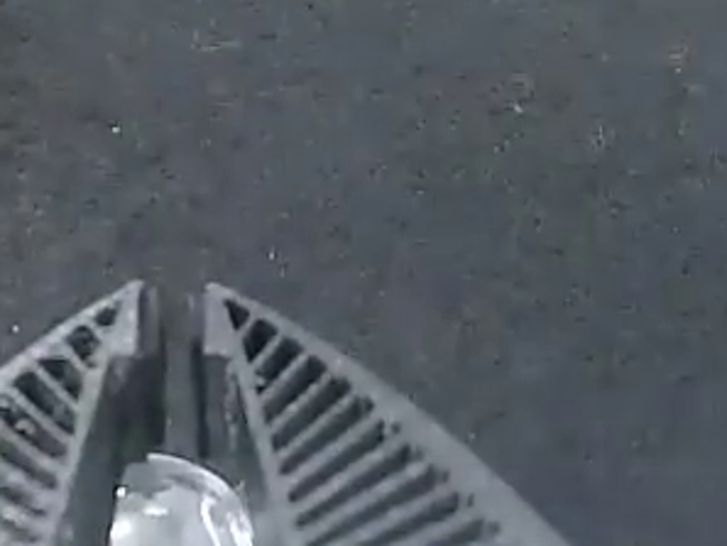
When the spot at pixel (150, 238) and the spot at pixel (627, 47) are compared by distance to the camera, the closer is the spot at pixel (150, 238).
The camera is separated from the spot at pixel (321, 233) by 9 in.
The camera sees the spot at pixel (30, 314) at a depth of 8 in.
The image puts the spot at pixel (644, 439) at a depth of 9 in.
Measured in 3D, the distance from the spot at pixel (644, 439) to the spot at pixel (30, 314) is 5 in.
